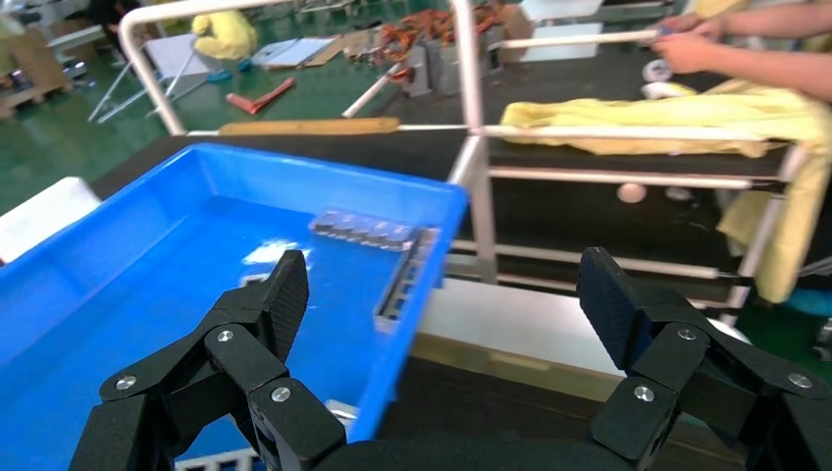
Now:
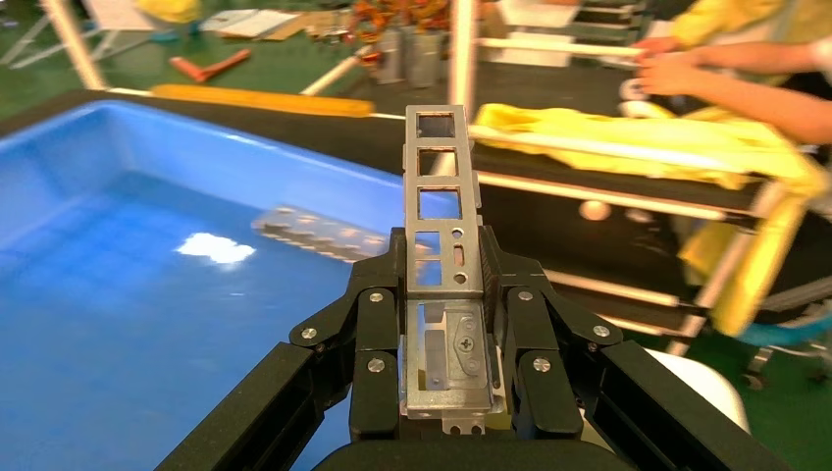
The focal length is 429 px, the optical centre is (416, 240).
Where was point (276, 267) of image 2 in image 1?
[327, 258]
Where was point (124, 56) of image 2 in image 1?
[186, 99]
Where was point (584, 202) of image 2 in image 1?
[619, 186]
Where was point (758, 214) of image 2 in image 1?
[785, 178]
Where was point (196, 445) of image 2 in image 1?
on the gripper
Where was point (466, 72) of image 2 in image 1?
[473, 83]
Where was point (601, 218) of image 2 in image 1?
[639, 200]
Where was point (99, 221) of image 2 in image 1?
[199, 234]
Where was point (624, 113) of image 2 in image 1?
[647, 95]
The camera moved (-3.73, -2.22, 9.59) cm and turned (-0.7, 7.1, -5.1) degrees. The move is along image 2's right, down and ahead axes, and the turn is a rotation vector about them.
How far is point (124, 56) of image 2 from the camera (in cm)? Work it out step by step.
In image 1: (186, 99)
Lens distortion: small
With the camera's turn undone = (186, 99) rotated by (0.7, -7.1, 5.1) degrees = (126, 58)
Shift in x = 126 - 124 = 2 px, too small to triangulate
Depth by eye ≈ 377.9 cm
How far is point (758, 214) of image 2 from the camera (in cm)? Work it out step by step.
In image 1: (785, 178)
Lens distortion: small
With the camera's turn undone = (785, 178) rotated by (0.7, -7.1, 5.1) degrees = (705, 206)
Shift in x = 705 - 758 = -53 px
Pixels from centre = 705 - 416 = 289 px
Depth = (focal length · move right - pixels from centre · move ahead) / shift = (429 · (-3.73) - 289 · 9.59) / (-53) = (-1600.17 - 2771.51) / (-53) = -4371.68 / (-53) = 82.5 cm
